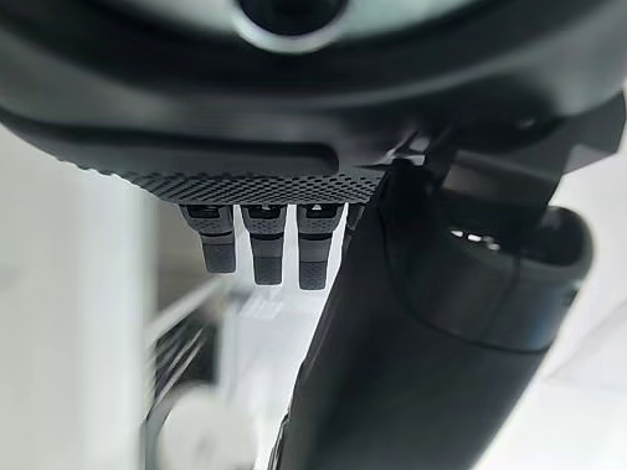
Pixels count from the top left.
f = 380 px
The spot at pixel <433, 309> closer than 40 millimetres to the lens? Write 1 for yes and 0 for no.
0
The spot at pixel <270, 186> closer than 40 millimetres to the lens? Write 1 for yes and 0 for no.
0
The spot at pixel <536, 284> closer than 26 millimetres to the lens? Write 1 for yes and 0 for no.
0
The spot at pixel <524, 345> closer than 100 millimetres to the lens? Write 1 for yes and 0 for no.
1
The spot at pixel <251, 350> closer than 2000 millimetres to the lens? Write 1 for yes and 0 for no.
1
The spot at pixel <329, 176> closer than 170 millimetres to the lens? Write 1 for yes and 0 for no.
1
